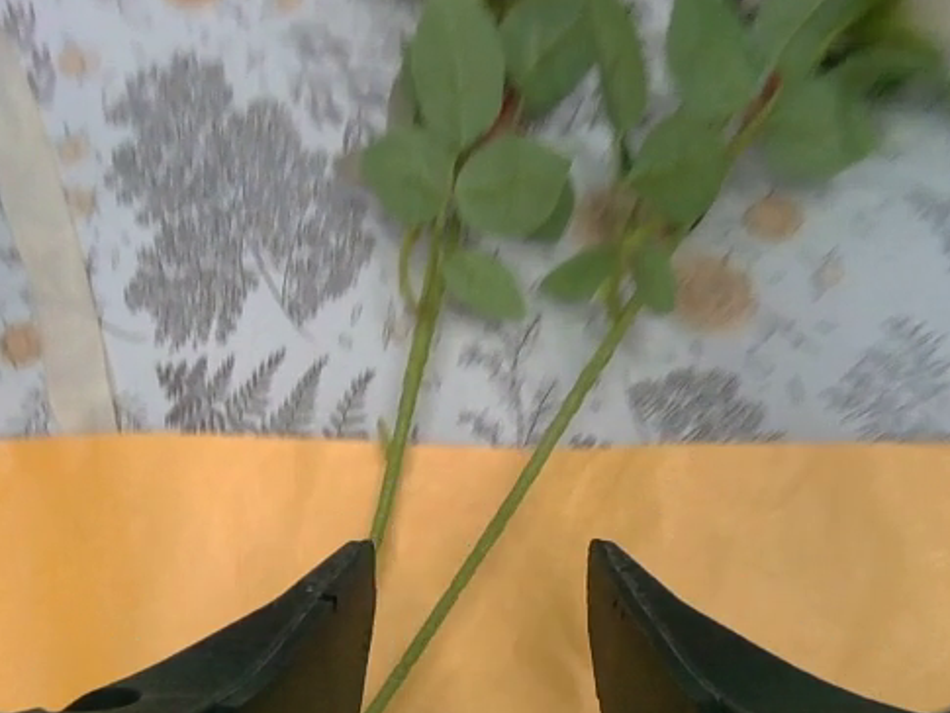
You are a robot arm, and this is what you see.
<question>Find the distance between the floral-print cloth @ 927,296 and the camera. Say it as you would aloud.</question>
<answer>Eleven inches</answer>
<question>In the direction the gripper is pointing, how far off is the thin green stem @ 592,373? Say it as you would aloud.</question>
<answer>Four inches</answer>
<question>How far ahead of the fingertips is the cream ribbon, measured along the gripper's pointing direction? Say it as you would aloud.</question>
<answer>Ten inches</answer>
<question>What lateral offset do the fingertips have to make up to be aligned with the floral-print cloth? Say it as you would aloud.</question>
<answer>Six inches right</answer>
